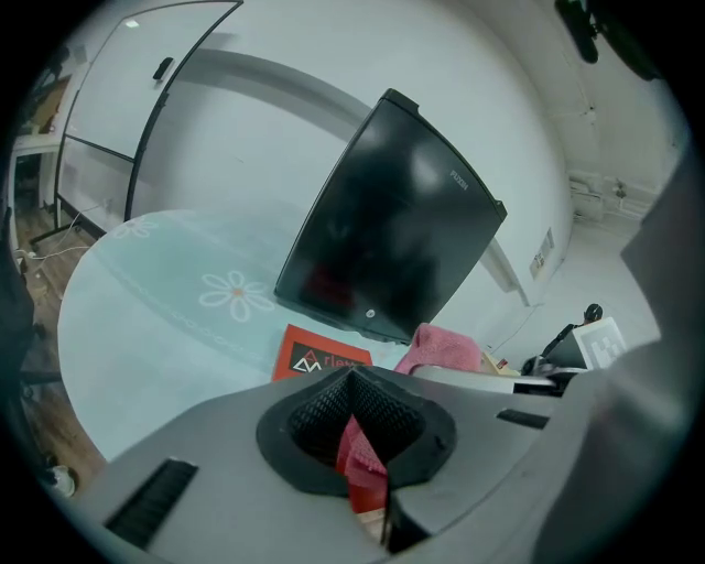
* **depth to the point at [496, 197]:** 833 millimeters
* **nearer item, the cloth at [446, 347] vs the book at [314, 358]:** The cloth
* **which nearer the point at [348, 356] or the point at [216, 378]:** The point at [216, 378]
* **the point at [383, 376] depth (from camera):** 90 millimeters
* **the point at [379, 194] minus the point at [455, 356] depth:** 149 millimeters
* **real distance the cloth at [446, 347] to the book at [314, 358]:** 183 millimeters
